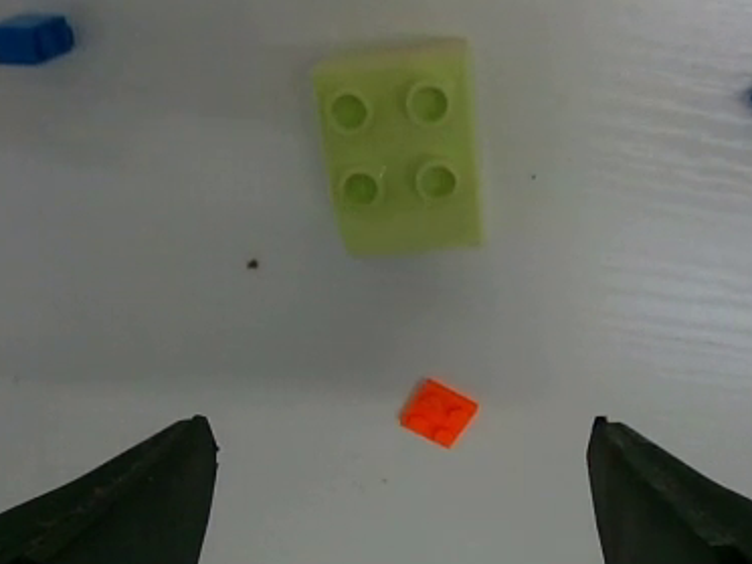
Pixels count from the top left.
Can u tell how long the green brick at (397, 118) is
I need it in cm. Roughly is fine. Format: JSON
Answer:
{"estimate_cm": 4}
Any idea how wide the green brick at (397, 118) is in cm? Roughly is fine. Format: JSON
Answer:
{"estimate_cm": 3}
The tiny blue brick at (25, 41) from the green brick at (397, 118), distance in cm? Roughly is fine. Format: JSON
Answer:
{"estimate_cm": 8}
